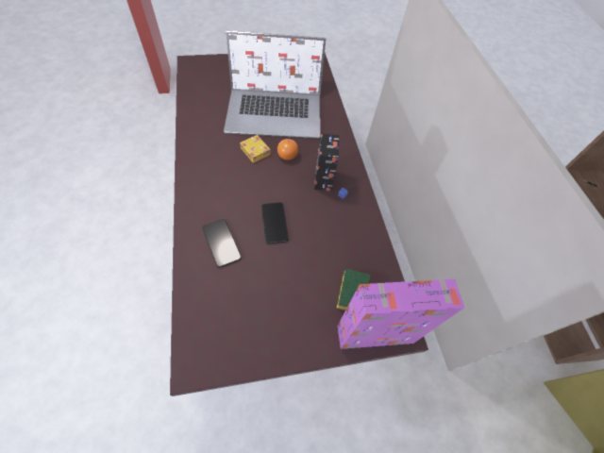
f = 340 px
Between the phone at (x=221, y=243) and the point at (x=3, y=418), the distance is 1.17 metres.
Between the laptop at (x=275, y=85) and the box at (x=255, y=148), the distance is 0.33 metres.
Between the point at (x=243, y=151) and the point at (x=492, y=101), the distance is 0.82 metres.
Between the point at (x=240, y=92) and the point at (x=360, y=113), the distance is 1.19 metres.
